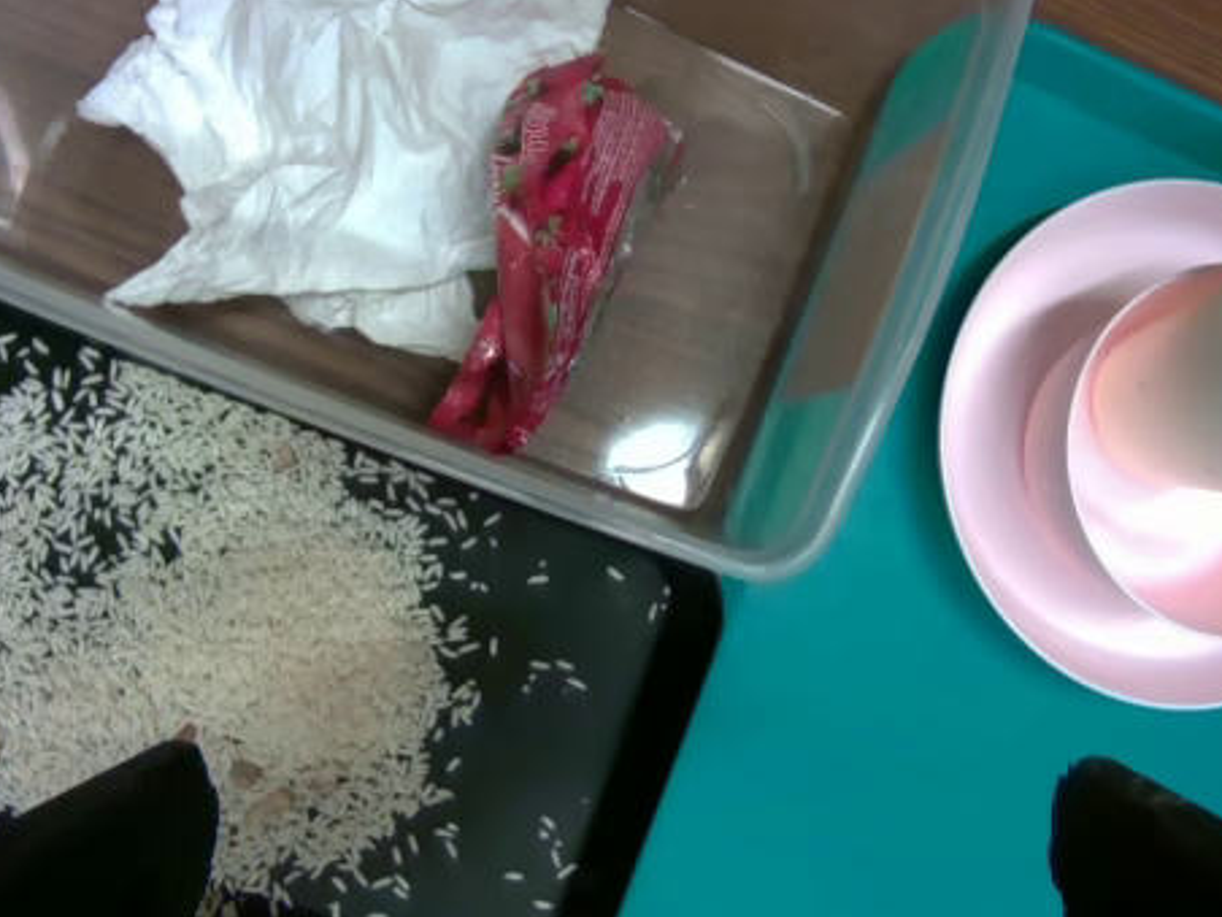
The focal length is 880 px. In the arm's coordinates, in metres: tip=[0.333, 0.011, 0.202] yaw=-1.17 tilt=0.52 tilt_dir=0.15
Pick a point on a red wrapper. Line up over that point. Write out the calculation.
Red wrapper: pixel (585, 158)
Going straight down, the gripper lands at: (552, 605)
Error right in the picture ≈ 0.006 m
Error up in the picture ≈ 0.138 m
Picture right, in the arm's axes = (cos(yaw), sin(yaw)) = (cos(-1.17), sin(-1.17)) = (0.390, -0.921)
Picture up, in the arm's axes = (-sin(yaw), cos(yaw)) = (0.921, 0.390)
Move = error right × picture right + error up × picture up = 0.006 × (0.390, -0.921) + 0.138 × (0.921, 0.390) = (0.129, 0.048) m
Goal = tip + move = (0.333, 0.011) + (0.129, 0.048) = (0.462, 0.059) m
Distance to move = √(0.129² + 0.048²) = 0.138 m
Lined up before moving (within 0.02 m)? 0.138 ≥ 0.02, so no
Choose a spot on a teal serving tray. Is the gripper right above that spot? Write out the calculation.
Teal serving tray: pixel (847, 839)
Going straight down, the gripper lands at: (552, 605)
Error right in the picture ≈ 0.106 m
Error up in the picture ≈ -0.084 m
Picture right, in the arm's axes = (cos(yaw), sin(yaw)) = (cos(-1.17), sin(-1.17)) = (0.390, -0.921)
Picture up, in the arm's axes = (-sin(yaw), cos(yaw)) = (0.921, 0.390)
Move = error right × picture right + error up × picture up = 0.106 × (0.390, -0.921) + (-0.084) × (0.921, 0.390) = (-0.036, -0.130) m
Goal = tip + move = (0.333, 0.011) + (-0.036, -0.130) = (0.297, -0.119) m
Distance to move = √((-0.036)² + (-0.130)²) = 0.135 m
Lined up (within 0.02 m)? 0.135 ≥ 0.02, so no
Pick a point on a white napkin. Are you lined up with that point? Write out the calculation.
White napkin: pixel (314, 98)
Going straight down, the gripper lands at: (552, 605)
Error right in the picture ≈ -0.074 m
Error up in the picture ≈ 0.154 m
Picture right, in the arm's axes = (cos(yaw), sin(yaw)) = (cos(-1.17), sin(-1.17)) = (0.390, -0.921)
Picture up, in the arm's axes = (-sin(yaw), cos(yaw)) = (0.921, 0.390)
Move = error right × picture right + error up × picture up = -0.074 × (0.390, -0.921) + 0.154 × (0.921, 0.390) = (0.113, 0.128) m
Goal = tip + move = (0.333, 0.011) + (0.113, 0.128) = (0.446, 0.139) m
Distance to move = √(0.113² + 0.128²) = 0.171 m
Lined up (within 0.02 m)? 0.171 ≥ 0.02, so no
